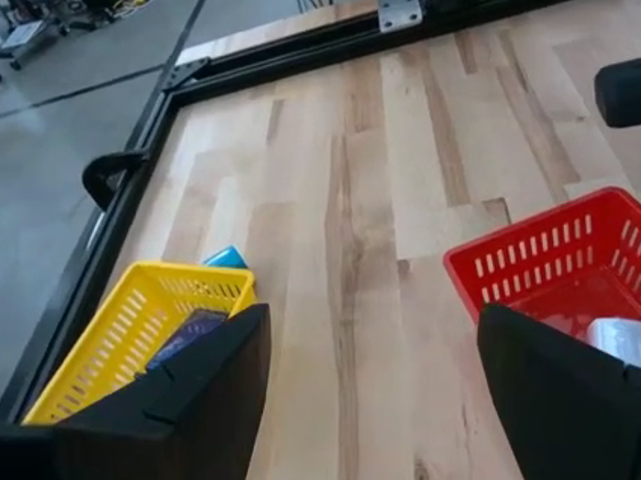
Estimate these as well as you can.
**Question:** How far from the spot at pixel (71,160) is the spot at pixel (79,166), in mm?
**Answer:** About 104mm.

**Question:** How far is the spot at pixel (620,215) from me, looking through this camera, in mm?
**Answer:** 269mm or so.

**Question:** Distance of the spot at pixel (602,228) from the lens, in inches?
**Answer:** It's about 11.1in away.

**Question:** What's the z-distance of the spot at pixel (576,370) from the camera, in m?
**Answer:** 0.071m.

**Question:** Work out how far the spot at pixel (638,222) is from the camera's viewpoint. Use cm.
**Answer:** Approximately 25.7cm.

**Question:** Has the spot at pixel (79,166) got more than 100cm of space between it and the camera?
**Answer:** yes

